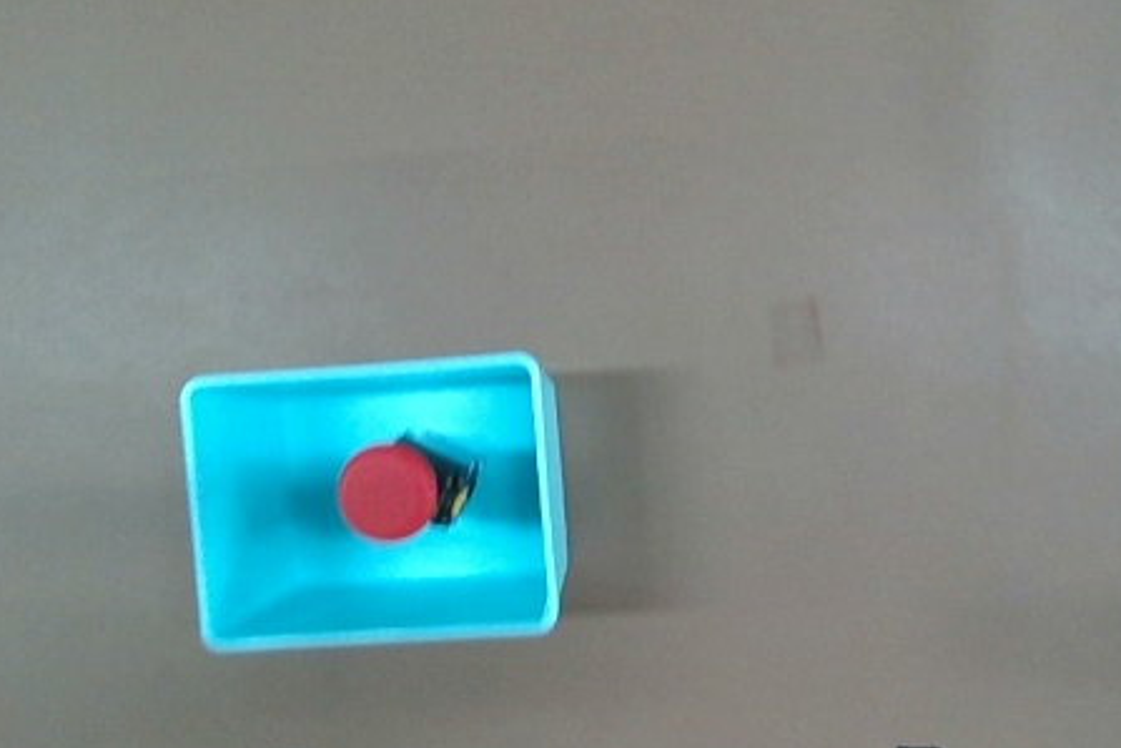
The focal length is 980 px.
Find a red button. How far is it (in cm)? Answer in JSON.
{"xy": [392, 483], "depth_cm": 37.1}
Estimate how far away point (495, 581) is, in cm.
44.6
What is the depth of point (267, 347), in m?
0.452
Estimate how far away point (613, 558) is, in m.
0.449
